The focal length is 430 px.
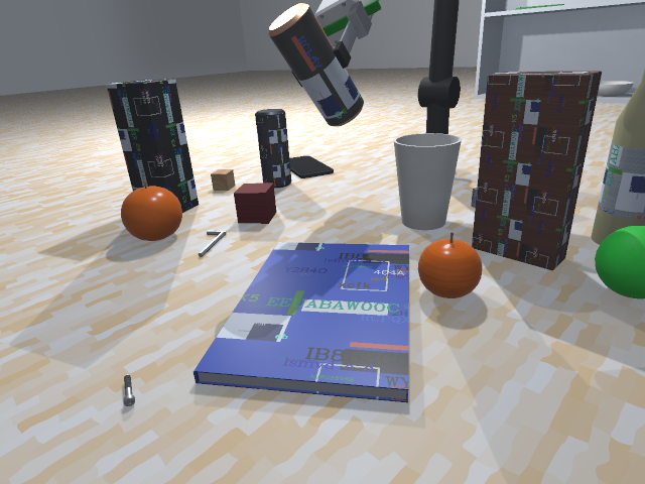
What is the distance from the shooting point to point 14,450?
283mm

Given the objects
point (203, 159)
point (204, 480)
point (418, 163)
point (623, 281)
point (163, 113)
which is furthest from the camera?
point (203, 159)

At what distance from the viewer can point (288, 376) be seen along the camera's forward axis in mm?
314

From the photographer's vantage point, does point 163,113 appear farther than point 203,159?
No

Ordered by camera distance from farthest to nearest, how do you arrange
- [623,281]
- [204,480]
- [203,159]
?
[203,159] → [623,281] → [204,480]

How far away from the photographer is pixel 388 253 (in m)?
0.49

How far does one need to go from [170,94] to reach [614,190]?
59.2 cm

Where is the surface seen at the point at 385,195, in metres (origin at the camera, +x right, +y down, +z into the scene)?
(0.105, -0.078, 0.714)

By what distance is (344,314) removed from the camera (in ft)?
1.26

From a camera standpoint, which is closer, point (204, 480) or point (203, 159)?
point (204, 480)

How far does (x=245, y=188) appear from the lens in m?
0.64

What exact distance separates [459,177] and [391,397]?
561 millimetres

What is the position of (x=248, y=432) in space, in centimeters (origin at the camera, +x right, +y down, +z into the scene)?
(-4.9, 12.6, 28.6)

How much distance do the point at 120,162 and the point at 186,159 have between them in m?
0.47

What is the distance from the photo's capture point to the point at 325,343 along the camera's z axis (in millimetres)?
347

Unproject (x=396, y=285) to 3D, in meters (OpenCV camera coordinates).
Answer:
(0.073, 0.043, 0.422)

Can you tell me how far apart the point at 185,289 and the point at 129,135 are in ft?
0.99

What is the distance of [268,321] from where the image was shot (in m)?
0.38

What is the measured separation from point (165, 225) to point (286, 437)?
14.55 inches

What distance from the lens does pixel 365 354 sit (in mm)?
332

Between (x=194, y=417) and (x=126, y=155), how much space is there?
0.48 meters

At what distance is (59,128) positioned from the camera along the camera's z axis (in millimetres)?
1672

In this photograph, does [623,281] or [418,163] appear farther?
[418,163]
